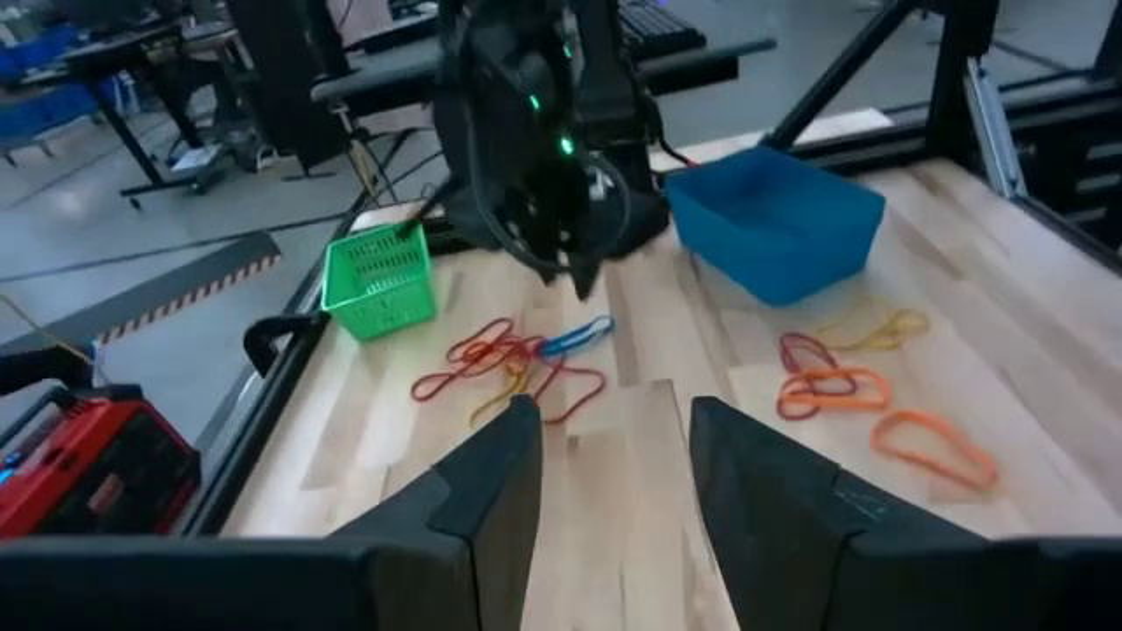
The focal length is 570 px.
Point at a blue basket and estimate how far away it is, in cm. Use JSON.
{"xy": [777, 219], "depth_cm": 60.7}
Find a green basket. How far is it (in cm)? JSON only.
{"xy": [379, 298], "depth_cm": 56.3}
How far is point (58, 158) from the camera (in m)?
5.17
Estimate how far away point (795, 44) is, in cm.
353.9
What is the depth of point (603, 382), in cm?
47.1
